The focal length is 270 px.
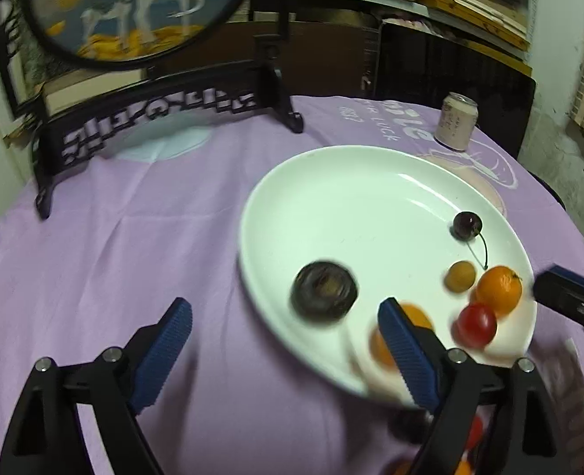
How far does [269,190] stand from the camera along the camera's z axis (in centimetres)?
21.6

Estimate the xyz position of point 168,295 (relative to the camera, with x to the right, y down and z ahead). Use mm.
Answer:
(-88, 43, 178)

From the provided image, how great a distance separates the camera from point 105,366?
0.206 feet

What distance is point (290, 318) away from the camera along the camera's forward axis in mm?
149

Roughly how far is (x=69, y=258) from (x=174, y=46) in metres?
0.275

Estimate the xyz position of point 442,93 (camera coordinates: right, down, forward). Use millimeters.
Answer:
(636, -593, 886)

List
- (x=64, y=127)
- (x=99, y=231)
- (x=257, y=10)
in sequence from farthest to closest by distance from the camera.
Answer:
1. (x=257, y=10)
2. (x=64, y=127)
3. (x=99, y=231)

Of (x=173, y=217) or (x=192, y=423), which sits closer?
(x=192, y=423)

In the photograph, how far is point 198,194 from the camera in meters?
0.261

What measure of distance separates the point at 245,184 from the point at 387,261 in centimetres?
16.0

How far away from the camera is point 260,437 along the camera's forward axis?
12.0 centimetres

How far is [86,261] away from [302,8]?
1.127m

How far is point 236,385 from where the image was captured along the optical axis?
0.460 feet

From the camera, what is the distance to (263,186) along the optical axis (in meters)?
0.212

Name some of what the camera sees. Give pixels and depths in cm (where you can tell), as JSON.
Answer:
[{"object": "red tomato", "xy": [475, 326], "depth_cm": 13.9}, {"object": "stand", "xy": [143, 5]}, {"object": "white plate", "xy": [328, 194], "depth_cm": 25.1}, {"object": "dark cherry", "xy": [467, 225], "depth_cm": 21.4}, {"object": "small tan fruit", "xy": [458, 276], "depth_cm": 18.0}, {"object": "pink drink can", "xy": [458, 122], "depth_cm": 34.6}]

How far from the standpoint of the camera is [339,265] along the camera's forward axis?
170mm

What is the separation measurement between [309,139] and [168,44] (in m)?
0.233

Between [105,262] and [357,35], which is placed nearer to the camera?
[105,262]
